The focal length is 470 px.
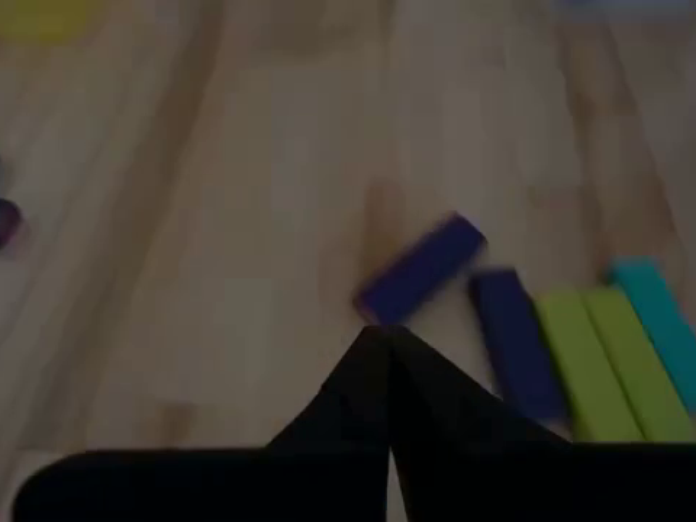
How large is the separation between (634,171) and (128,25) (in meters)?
0.357

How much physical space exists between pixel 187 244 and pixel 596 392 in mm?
210

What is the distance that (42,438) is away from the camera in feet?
0.629

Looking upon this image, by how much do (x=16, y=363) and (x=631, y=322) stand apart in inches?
11.38

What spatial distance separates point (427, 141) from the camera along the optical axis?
11.73 inches

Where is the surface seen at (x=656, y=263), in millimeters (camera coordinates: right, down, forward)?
(176, 1, 267)

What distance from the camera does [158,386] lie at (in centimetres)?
20.7

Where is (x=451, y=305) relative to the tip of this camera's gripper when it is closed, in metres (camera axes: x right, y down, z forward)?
(0.044, 0.003, 0.132)

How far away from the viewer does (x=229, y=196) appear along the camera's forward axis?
0.861ft

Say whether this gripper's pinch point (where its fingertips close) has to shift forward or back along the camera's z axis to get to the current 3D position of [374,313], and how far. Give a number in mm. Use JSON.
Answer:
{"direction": "forward", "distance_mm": 111}

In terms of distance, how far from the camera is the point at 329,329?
0.228 m

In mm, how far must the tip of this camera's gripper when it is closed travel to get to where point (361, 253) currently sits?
145

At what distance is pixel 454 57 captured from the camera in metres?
0.344

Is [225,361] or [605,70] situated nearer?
[225,361]

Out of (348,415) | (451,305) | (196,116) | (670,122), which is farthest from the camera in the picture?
(670,122)

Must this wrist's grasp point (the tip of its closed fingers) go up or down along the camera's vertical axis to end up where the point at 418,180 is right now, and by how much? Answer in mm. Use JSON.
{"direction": "up", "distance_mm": 68}

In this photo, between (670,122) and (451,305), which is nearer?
(451,305)

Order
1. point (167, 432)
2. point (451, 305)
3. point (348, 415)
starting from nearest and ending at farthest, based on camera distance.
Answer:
point (348, 415)
point (167, 432)
point (451, 305)

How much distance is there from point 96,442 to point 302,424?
0.173 m

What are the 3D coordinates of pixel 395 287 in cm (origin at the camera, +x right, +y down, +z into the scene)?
(2.3, 1.3, 22.9)

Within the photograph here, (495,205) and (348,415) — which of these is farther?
(495,205)

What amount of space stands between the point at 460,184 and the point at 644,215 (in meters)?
0.114

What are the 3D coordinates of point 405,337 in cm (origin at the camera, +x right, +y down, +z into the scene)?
(1.2, 1.6, 9.7)

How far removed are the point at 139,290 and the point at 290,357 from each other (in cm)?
8.2

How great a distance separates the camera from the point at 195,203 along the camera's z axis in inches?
10.15

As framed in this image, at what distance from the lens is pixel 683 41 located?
1.253ft

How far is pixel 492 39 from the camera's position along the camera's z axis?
1.174 feet
